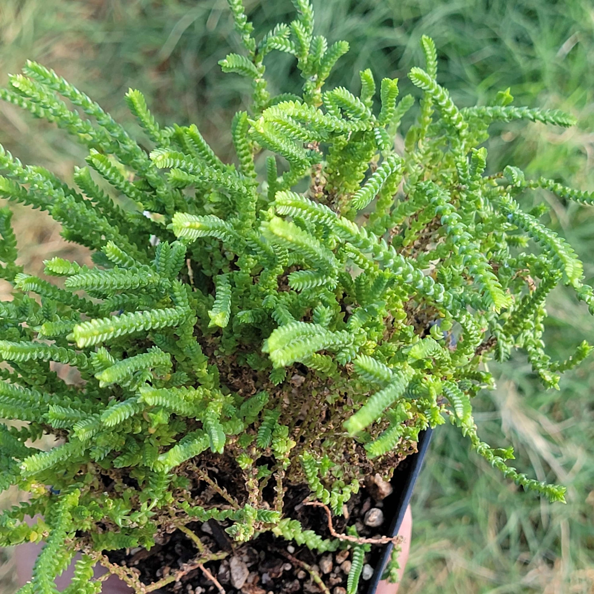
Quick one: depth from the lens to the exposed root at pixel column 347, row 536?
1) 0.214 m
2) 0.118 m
1

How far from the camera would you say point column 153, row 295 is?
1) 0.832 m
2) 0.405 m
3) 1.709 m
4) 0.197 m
4

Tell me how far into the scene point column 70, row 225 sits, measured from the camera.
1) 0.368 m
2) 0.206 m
2

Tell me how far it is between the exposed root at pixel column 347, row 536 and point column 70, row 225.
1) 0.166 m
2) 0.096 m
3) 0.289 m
2

